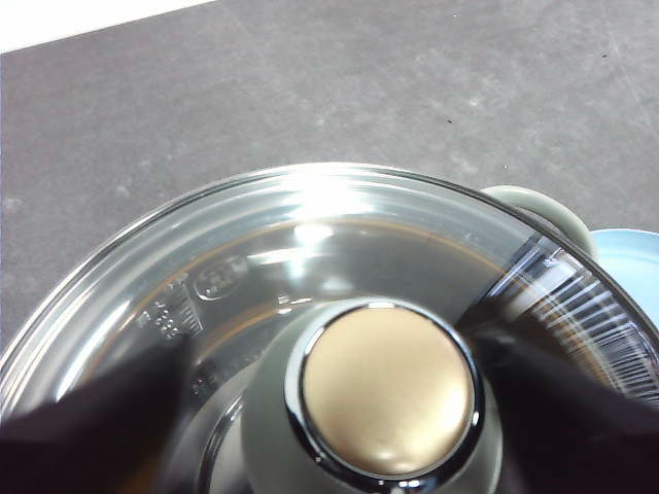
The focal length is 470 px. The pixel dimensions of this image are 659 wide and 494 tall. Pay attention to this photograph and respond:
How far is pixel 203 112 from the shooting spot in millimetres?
429

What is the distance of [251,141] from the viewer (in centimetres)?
41.2

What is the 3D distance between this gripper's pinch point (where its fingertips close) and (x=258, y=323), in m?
0.091

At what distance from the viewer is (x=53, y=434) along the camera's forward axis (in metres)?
0.078

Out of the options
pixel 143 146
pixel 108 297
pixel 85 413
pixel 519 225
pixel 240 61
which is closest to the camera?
pixel 85 413

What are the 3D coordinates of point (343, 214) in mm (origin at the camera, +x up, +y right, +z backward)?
(15, 3, -213)

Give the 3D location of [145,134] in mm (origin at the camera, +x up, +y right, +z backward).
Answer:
(99, -167, -410)

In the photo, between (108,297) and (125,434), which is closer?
(125,434)

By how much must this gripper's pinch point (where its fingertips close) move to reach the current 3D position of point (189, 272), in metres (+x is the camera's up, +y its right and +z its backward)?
(0.017, -0.062, -0.064)

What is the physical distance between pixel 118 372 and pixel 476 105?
43.1 centimetres

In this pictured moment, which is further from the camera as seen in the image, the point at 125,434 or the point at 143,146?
the point at 143,146

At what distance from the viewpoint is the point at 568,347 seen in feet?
0.641

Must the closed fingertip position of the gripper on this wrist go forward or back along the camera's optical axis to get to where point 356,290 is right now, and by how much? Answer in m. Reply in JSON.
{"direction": "forward", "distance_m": 0.085}

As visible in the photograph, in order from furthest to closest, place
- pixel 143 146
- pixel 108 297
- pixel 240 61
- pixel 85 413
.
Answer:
pixel 240 61
pixel 143 146
pixel 108 297
pixel 85 413

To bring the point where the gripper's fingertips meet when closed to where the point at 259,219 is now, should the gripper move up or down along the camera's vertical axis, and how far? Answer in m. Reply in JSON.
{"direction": "up", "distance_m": 0.039}

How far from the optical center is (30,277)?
1.078ft

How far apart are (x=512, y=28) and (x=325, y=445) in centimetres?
55.8

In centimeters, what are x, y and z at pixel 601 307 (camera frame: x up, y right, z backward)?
(-2.4, 10.7, -19.0)

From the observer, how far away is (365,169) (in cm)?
21.7

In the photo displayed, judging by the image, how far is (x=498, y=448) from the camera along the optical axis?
12.1 centimetres

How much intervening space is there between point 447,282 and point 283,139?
252 mm

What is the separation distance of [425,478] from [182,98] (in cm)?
42.2

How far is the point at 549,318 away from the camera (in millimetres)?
200

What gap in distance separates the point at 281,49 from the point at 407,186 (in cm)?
33.9

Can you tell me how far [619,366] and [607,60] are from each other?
1.466 ft

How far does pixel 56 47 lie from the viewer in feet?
1.551
